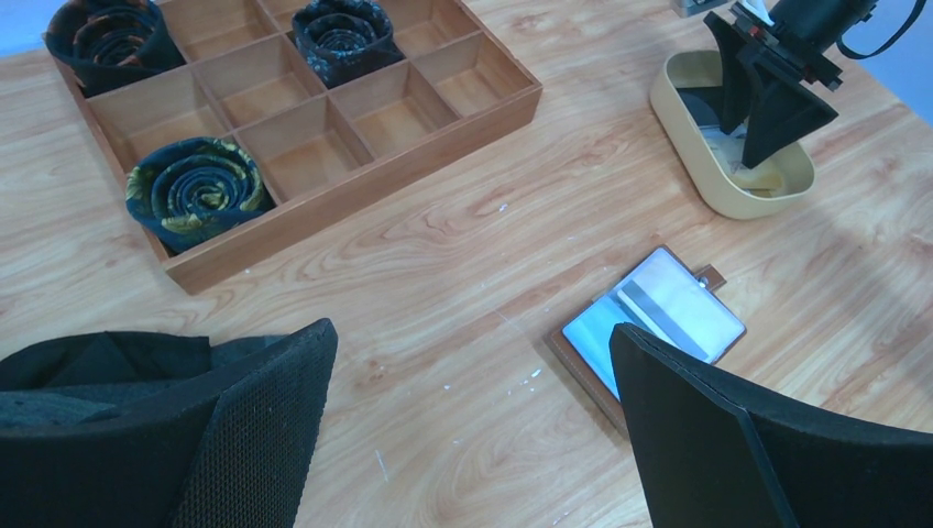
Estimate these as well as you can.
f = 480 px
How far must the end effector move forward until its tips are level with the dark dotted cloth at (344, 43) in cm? ~34.8 centimetres.
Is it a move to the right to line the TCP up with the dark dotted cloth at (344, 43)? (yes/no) No.
